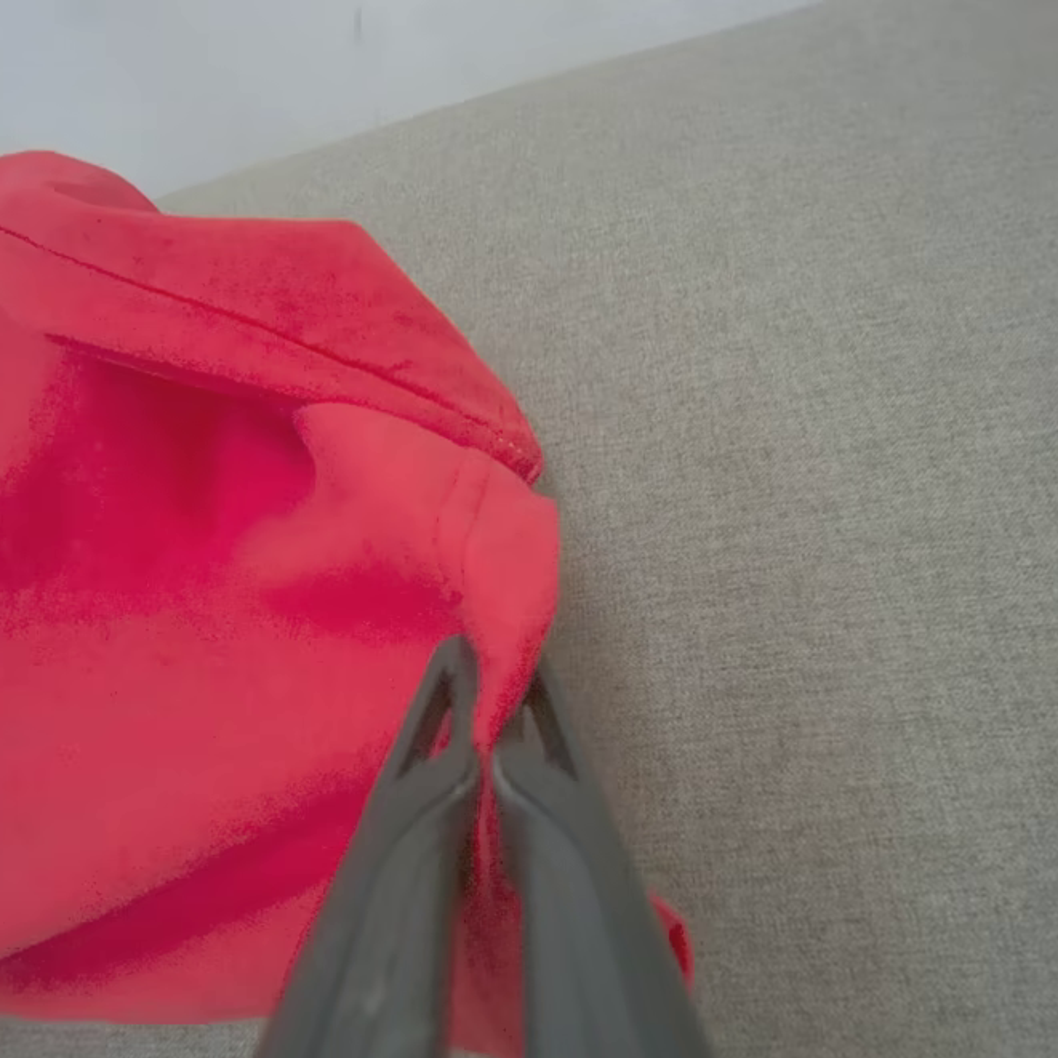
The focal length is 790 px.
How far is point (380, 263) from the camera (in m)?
0.18
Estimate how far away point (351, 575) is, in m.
0.18
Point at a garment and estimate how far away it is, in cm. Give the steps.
Location: (52, 642)
Edges: (18, 1016), (34, 152)
Size in the image = sqrt((34 - 18)**2 + (1016 - 152)**2) = 864 px
Physical size ~ 21.2 cm
Depth = focal length * physical size / size in the image = 790 * 21.2 / 864 = 19.4 cm
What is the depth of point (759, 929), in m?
0.14
